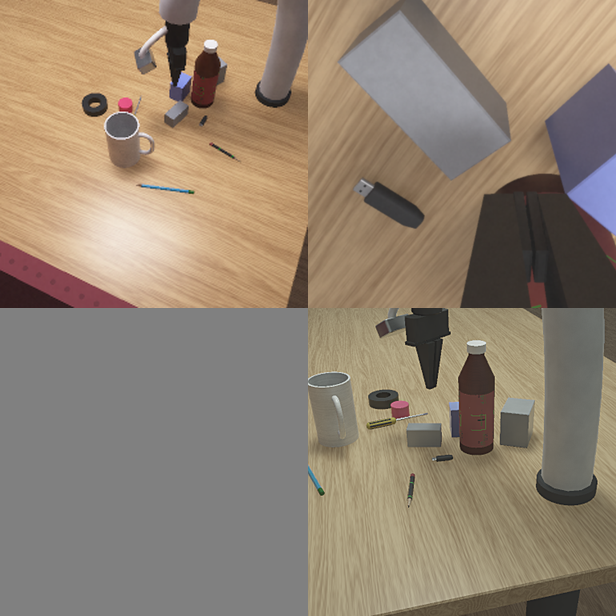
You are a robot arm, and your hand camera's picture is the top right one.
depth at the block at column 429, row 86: 15.8 cm.
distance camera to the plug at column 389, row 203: 21.7 cm.
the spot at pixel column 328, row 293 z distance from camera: 25.8 cm.
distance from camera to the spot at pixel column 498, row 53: 18.8 cm.
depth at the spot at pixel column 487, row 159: 21.3 cm.
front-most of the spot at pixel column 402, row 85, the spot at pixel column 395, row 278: The spot at pixel column 402, row 85.
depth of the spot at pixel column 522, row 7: 17.8 cm.
